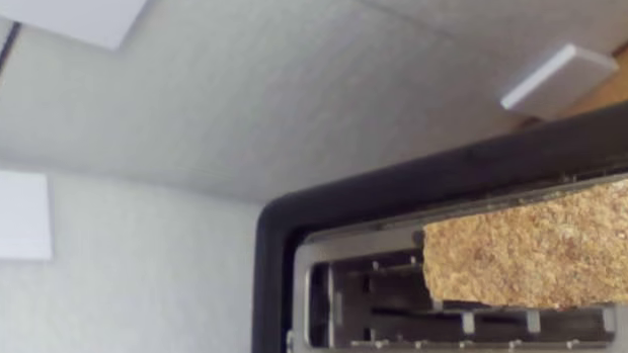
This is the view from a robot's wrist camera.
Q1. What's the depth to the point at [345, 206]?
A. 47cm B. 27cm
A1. A

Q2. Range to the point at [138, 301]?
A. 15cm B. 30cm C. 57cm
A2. C

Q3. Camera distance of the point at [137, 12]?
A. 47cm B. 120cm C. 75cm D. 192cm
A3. A

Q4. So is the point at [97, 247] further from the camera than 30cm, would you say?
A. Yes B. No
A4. A

